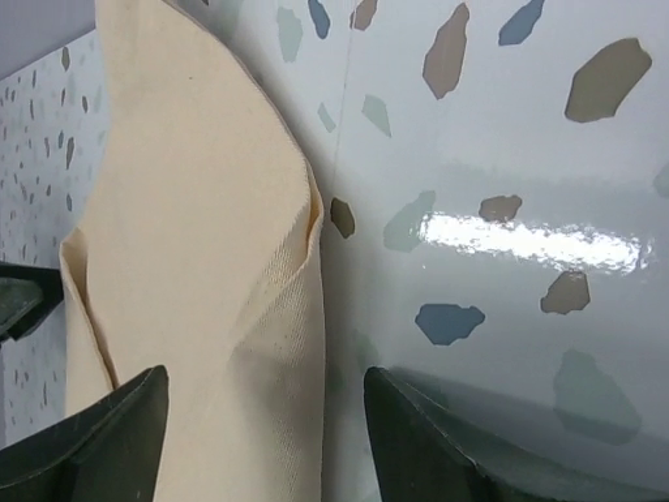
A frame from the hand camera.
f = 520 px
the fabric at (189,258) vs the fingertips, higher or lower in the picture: higher
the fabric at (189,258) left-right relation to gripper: left
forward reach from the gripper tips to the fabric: 9 cm
